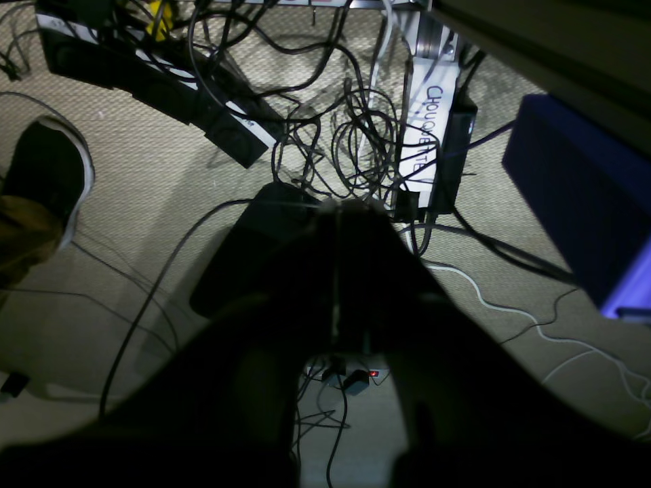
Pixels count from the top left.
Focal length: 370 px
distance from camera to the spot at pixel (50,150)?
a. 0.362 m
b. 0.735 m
b
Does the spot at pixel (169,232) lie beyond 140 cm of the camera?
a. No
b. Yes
a
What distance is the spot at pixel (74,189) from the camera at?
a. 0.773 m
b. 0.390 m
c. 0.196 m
a
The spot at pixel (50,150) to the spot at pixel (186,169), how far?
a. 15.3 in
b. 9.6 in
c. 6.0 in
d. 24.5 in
b
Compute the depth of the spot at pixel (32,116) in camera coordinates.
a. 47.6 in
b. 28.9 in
b
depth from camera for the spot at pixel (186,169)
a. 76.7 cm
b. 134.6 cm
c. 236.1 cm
a
